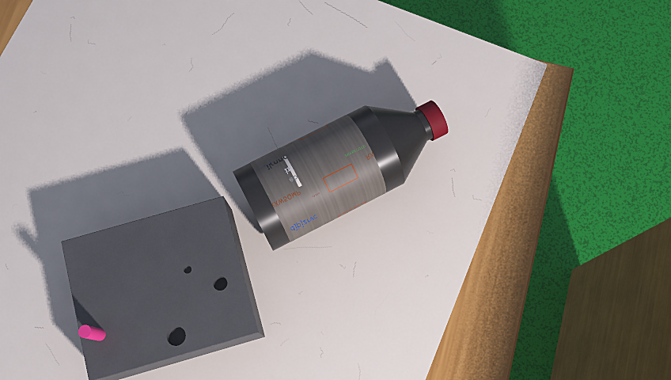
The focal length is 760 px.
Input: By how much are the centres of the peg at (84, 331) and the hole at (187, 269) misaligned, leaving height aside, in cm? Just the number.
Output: 7.9
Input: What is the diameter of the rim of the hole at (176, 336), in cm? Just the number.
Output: 1.4
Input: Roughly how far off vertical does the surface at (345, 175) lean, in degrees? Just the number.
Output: 63
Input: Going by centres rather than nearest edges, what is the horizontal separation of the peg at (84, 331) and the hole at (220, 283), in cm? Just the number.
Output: 9.6
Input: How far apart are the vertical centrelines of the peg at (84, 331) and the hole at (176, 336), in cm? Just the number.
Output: 5.7
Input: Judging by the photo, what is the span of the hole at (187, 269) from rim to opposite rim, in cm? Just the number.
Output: 0.6
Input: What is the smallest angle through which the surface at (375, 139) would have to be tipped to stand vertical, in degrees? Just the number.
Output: 86
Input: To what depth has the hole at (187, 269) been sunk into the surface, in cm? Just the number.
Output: 0.4
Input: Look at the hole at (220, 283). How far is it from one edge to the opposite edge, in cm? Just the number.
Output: 1.1
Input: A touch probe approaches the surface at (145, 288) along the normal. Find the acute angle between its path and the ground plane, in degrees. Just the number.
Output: 90
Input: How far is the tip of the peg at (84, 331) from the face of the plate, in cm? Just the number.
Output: 3.3
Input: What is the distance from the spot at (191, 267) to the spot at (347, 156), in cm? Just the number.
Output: 14.4
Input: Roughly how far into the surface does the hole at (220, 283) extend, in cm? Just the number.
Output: 0.9
